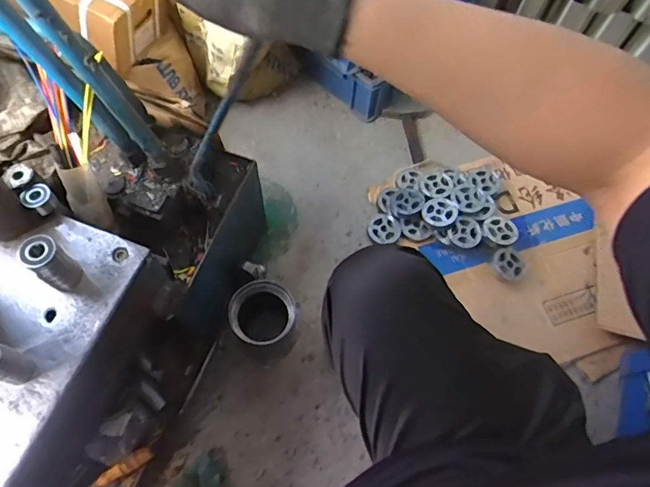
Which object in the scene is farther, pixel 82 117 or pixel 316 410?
pixel 316 410

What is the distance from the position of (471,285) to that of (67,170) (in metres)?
0.88

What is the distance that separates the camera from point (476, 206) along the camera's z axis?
109.5cm

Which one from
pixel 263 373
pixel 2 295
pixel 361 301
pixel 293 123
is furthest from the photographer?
pixel 293 123

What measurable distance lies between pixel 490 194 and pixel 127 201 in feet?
2.60

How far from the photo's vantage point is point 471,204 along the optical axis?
1.09 meters

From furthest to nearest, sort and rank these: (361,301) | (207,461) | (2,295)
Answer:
1. (207,461)
2. (2,295)
3. (361,301)

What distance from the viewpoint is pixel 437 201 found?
1.08 metres

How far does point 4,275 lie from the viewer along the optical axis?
1.871ft

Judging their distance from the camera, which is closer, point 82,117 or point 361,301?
point 361,301

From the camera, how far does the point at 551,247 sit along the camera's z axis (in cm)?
105.9

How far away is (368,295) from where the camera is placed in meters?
0.49

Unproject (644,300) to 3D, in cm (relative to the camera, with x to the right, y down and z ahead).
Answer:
(20.7, 3.7, 30.0)

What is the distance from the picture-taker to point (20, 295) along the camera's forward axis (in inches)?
22.06

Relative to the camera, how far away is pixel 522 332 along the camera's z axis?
1.09m

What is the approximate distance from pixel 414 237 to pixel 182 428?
650 millimetres

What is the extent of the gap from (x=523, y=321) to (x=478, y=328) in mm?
612

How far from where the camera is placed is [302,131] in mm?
1218

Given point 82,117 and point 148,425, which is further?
point 148,425

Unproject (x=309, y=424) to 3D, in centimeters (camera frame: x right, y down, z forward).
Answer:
(-3.0, 36.5, 93.1)

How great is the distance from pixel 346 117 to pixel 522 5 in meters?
0.68

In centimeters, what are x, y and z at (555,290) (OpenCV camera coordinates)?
(53.1, 10.8, 106.8)

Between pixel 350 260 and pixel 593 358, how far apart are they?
2.416 ft
